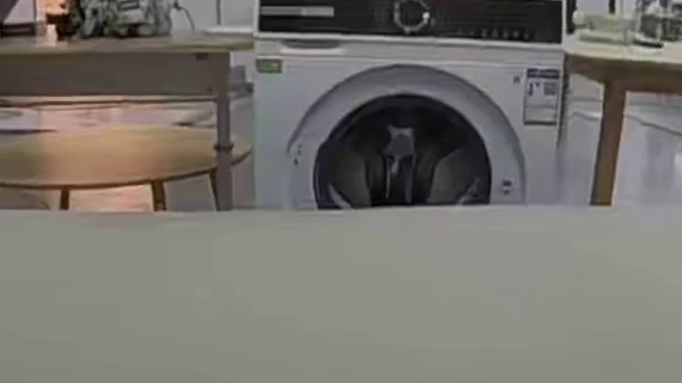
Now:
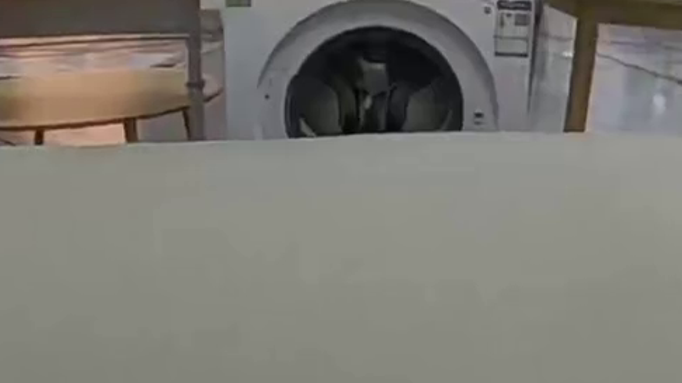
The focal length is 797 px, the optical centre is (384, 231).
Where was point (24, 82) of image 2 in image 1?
[50, 135]
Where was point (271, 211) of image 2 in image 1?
[307, 288]
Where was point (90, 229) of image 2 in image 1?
[126, 304]
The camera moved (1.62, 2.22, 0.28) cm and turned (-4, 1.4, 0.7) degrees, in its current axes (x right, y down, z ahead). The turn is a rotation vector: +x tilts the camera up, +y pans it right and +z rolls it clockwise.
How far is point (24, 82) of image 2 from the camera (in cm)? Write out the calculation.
In image 1: (50, 135)
Lens distortion: too large to triangulate
Depth by eye ≈ 196.8 cm
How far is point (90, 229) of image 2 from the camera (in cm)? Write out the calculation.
In image 1: (126, 304)
Lens distortion: too large to triangulate
Depth by eye ≈ 69.4 cm
